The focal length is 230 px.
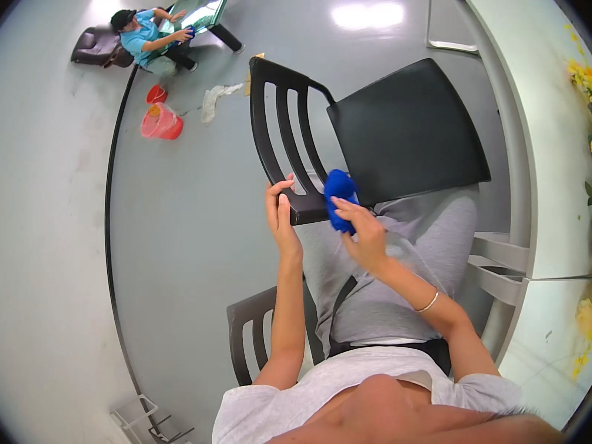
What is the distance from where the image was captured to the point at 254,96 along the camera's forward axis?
1.346 ft

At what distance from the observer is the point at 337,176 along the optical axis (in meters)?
0.44

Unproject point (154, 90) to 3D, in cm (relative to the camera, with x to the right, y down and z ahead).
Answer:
(-115.0, -109.4, 137.8)

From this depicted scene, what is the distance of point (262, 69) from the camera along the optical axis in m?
0.40

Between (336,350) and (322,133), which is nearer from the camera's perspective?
(336,350)

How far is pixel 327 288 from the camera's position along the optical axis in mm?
532

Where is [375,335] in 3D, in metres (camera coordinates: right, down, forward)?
(0.161, 0.226, 0.396)

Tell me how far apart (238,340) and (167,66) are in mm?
1774

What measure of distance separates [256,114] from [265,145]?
0.231 ft

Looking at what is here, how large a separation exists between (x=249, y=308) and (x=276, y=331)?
83 mm

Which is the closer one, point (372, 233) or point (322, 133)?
point (372, 233)

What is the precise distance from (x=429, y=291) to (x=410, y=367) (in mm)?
158

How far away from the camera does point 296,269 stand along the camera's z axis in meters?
0.39

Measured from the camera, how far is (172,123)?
1.29 m

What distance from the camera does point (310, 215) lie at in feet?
1.27

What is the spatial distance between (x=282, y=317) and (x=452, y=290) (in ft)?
1.33

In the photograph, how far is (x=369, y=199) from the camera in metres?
0.61

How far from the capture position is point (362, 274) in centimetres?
53.3

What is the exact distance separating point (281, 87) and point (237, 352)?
0.60 metres

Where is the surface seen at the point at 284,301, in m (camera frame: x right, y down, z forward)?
(-0.021, 0.142, 0.392)

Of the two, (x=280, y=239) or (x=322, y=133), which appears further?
(x=322, y=133)
